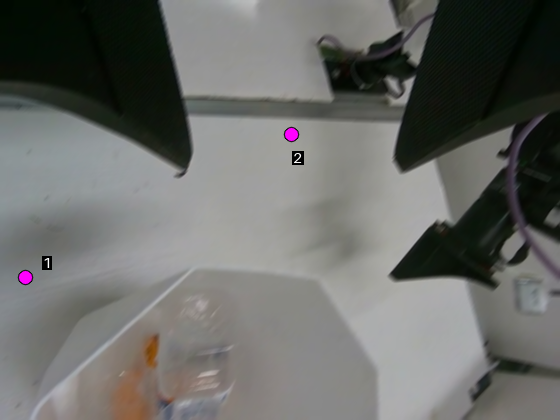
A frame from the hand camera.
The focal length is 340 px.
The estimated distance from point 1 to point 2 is forty-five centimetres.
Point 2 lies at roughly sixty-three centimetres from the camera.
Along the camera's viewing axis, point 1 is thirty-six centimetres out.
